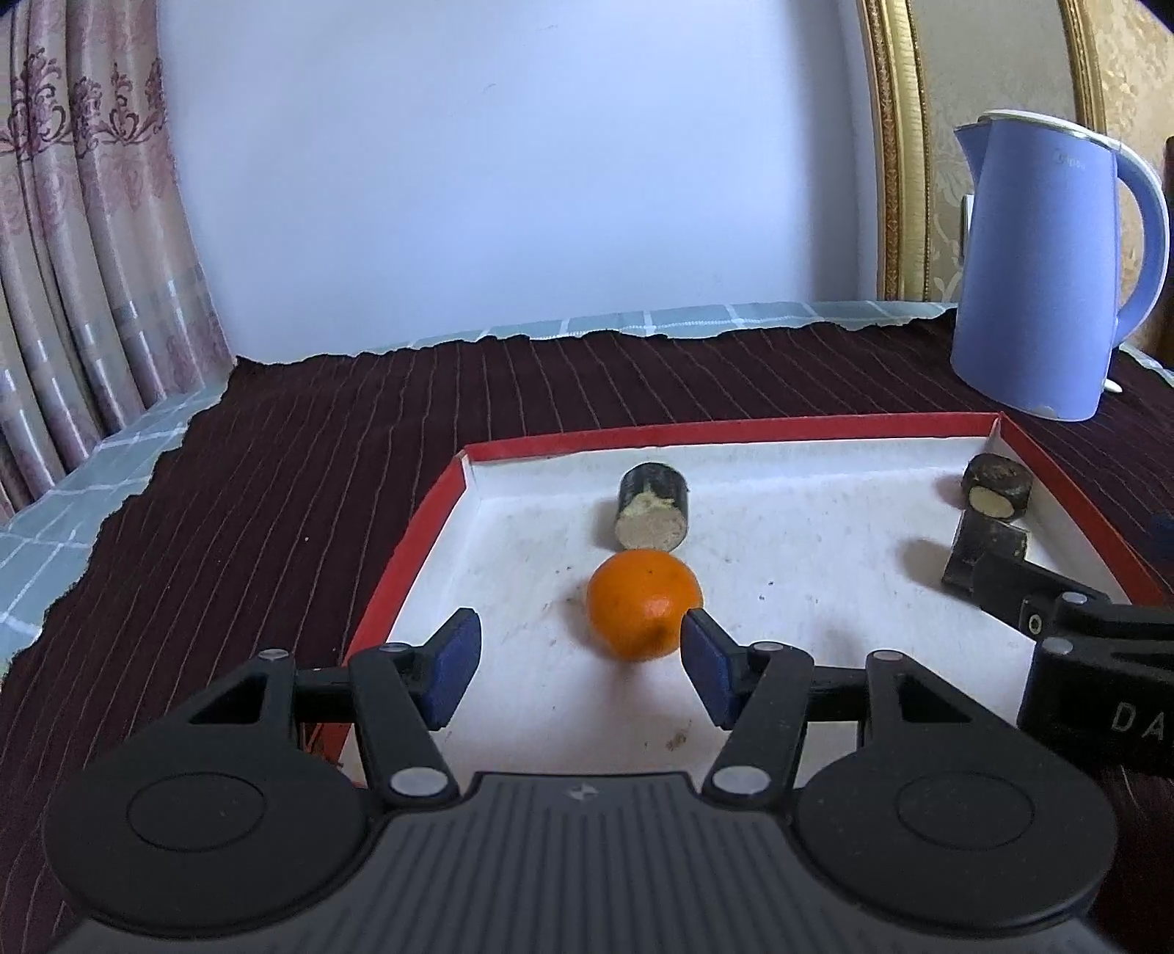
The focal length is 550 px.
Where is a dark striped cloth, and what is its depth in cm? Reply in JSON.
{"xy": [263, 531], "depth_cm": 31.3}
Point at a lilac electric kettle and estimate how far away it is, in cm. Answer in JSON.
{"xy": [1037, 332], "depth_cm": 29.3}
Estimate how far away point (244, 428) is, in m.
0.467
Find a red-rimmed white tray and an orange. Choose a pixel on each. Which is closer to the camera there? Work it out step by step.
Red-rimmed white tray: pixel (821, 525), depth ≈ 25.1 cm
Orange: pixel (642, 594), depth ≈ 19.0 cm
Depths: 19.0 < 25.1
Answer: orange
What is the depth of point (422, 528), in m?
0.243
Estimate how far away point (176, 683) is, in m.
0.208
